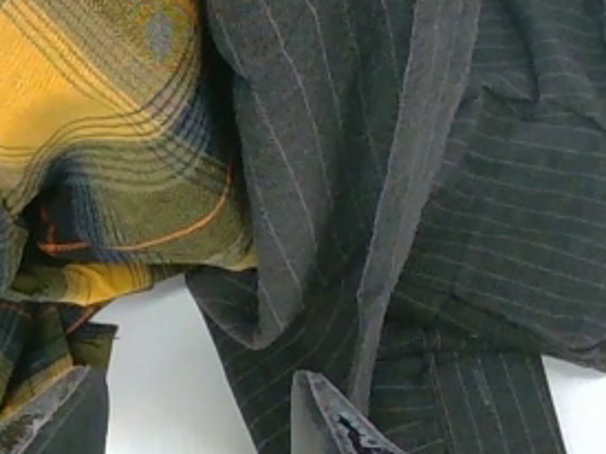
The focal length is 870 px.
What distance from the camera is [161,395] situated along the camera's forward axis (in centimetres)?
42.6

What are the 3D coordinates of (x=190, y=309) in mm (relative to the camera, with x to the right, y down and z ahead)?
(-60, 44, 450)

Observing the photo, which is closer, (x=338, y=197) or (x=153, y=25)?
(x=153, y=25)

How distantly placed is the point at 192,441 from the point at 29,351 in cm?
9.1

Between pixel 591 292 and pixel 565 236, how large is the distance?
31 mm

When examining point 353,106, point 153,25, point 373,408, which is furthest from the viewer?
point 373,408

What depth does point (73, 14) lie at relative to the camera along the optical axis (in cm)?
18.4

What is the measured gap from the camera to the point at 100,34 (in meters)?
0.187

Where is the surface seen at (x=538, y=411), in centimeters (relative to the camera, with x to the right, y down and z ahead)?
(10.9, 8.6, 40.7)

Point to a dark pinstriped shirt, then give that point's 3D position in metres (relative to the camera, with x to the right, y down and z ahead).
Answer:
(410, 82), at (0.027, -0.036, 0.224)

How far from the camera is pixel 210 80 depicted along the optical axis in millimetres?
213

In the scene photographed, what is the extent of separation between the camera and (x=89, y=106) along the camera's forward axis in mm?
205

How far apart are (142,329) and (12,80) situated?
26.2 centimetres

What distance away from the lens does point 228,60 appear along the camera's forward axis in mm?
199

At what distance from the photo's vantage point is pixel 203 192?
0.235 m

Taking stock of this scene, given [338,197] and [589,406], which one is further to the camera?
[589,406]

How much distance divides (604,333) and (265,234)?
0.233 meters

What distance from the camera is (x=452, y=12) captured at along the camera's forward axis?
224 millimetres
